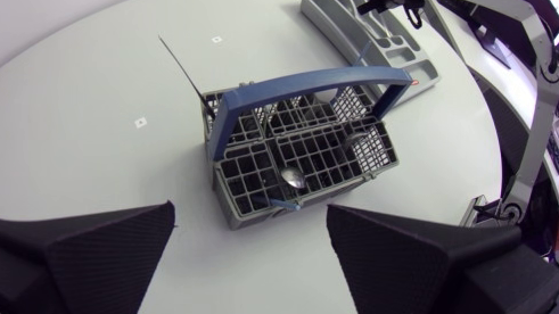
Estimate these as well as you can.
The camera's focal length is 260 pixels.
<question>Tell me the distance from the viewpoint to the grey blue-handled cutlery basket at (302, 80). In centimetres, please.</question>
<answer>roughly 19.3cm</answer>
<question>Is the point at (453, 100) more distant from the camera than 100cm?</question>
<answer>no</answer>
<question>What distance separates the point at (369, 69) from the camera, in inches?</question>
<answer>roughly 8.6in</answer>
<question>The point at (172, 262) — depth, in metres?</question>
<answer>roughly 0.305m</answer>
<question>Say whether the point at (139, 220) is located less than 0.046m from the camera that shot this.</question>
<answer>no</answer>
